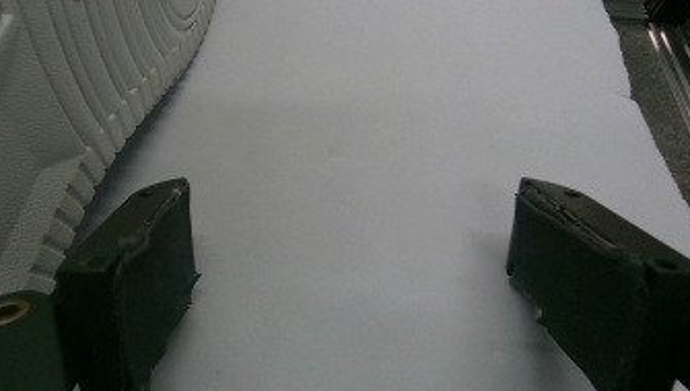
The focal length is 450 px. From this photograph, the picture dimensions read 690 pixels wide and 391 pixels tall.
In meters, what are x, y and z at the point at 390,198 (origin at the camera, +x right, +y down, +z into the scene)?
(0.012, 0.001, 0.118)

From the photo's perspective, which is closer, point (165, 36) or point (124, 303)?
point (124, 303)

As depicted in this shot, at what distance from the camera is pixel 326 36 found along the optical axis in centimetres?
15.0

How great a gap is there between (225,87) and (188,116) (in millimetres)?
15

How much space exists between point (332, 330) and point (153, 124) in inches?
3.07

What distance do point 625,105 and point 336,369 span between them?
11.4cm

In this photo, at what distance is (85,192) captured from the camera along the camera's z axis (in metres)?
0.090

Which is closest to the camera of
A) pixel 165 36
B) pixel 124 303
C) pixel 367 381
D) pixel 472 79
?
pixel 124 303

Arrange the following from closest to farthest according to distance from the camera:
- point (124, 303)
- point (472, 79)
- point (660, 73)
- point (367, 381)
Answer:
point (124, 303)
point (367, 381)
point (472, 79)
point (660, 73)

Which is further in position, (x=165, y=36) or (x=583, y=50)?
(x=583, y=50)

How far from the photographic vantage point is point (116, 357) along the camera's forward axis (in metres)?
0.060

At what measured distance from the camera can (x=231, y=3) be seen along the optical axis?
15.7cm

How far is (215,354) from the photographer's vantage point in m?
0.096

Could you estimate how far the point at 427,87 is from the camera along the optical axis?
0.457ft

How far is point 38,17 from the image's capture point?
7.0cm

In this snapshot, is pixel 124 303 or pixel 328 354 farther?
pixel 328 354

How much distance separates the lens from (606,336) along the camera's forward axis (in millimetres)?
68

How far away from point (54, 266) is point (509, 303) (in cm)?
9.4

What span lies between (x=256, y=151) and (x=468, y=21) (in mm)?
89

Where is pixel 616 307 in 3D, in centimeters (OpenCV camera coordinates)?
(3.8, 1.6, 6.6)

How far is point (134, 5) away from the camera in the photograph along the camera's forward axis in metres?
0.100

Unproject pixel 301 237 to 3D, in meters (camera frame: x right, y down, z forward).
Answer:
(-0.011, 0.010, 0.111)

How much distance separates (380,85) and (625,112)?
72 millimetres
